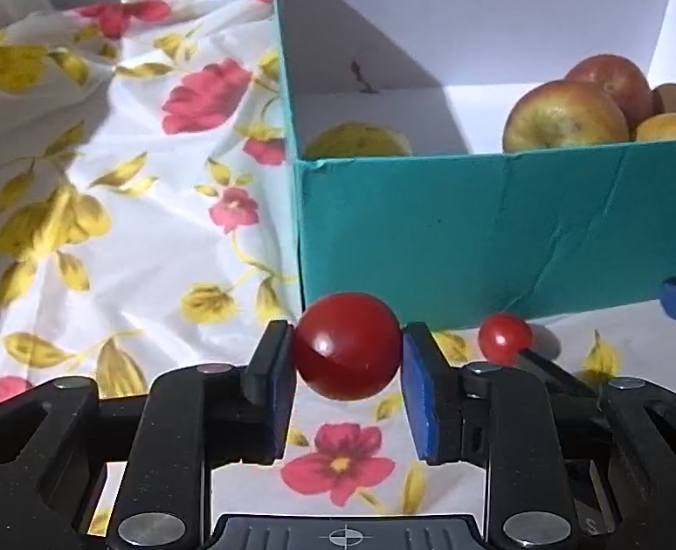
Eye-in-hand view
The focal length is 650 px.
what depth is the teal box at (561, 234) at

26.5 centimeters

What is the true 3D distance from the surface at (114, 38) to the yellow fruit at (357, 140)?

29.0 centimeters

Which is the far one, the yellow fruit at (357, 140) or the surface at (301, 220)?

the yellow fruit at (357, 140)

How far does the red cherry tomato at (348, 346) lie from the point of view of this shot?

14.3 centimeters

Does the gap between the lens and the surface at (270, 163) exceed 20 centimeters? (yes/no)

yes

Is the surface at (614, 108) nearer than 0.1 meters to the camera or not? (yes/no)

no

